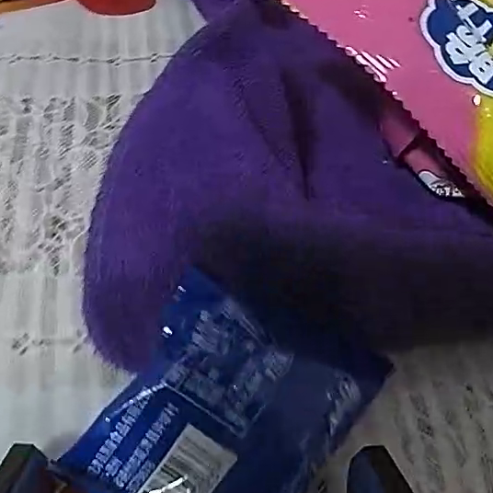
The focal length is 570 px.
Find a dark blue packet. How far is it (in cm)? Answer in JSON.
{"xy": [205, 458], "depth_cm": 11.0}
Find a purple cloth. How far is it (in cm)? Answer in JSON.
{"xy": [251, 167], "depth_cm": 12.6}
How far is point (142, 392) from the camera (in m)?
0.113
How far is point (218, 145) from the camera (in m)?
0.127
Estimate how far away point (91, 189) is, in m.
0.168
